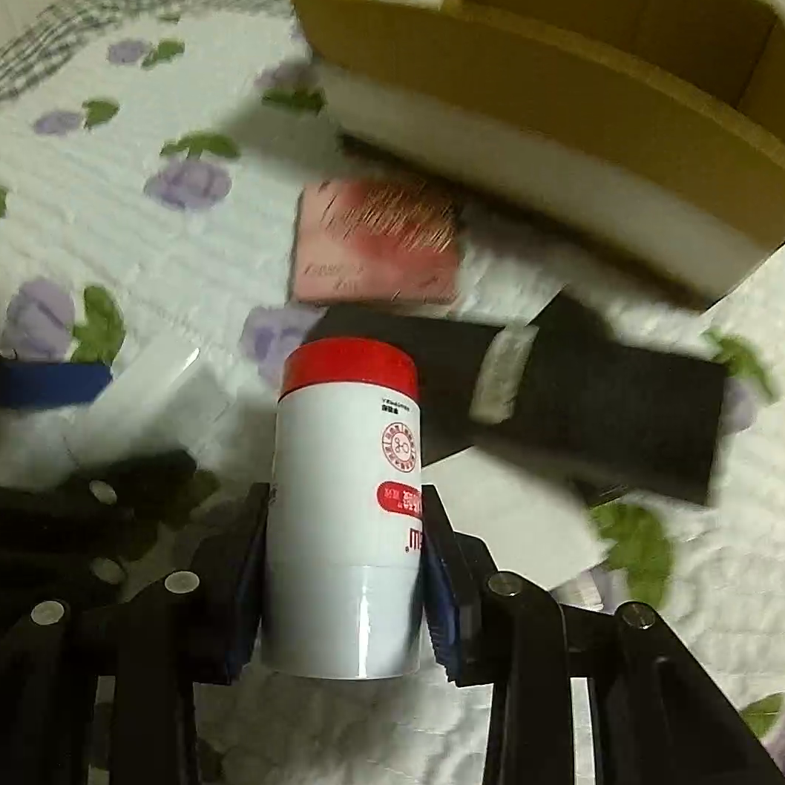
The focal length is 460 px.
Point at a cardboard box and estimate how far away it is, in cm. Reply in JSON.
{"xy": [580, 75], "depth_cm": 10.9}
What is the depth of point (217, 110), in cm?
24.5
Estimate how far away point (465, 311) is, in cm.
18.1
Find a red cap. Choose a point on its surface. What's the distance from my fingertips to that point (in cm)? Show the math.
Where the fingertips would meet: at (346, 502), depth ≈ 12.9 cm
Red cap: at (333, 359), depth ≈ 10.3 cm
Forward = object depth − fingertip depth = 10.3 − 12.9 = -2.6 cm
Right of the fingertips ≈ -0.3 cm
Down from the fingertips ≈ -4.0 cm
Total distance = √(forward² + right² + down²) = √((-2.6)² + (-0.3)² + (-4.0)²) = 4.8 cm
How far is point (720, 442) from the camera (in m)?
0.079
